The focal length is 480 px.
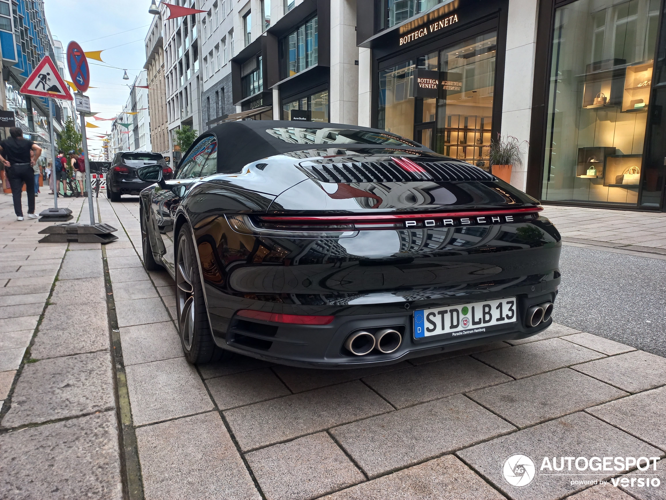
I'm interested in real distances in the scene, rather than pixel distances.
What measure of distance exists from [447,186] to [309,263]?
30.5 inches

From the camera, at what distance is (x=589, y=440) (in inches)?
72.2

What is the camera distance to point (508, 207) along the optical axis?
2.19 meters

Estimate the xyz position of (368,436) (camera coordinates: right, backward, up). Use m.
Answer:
(0.14, -1.88, -0.74)

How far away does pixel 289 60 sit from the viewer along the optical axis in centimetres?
2328

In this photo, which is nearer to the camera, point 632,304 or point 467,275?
point 467,275

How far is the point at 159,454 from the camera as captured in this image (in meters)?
1.75

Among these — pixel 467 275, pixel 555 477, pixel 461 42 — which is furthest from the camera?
pixel 461 42

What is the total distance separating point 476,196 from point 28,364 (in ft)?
7.94

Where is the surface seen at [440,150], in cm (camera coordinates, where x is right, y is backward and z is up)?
(323, -1434, 300)

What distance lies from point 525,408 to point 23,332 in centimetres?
292

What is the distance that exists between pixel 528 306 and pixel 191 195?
184 centimetres

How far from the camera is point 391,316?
1865mm

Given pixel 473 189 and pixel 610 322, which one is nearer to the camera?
pixel 473 189

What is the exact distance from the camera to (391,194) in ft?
6.52

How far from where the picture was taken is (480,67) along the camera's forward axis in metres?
12.7

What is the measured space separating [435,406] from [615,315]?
6.65ft

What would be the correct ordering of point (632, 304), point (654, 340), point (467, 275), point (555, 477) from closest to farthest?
point (555, 477), point (467, 275), point (654, 340), point (632, 304)

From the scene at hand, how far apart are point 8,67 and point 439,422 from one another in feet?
122

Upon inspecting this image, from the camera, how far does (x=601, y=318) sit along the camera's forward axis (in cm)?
333

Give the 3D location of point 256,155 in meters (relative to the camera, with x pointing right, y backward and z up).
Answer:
(-0.40, -2.52, 0.50)

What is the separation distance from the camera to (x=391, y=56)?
15.9 metres

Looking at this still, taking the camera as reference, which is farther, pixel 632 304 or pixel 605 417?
pixel 632 304
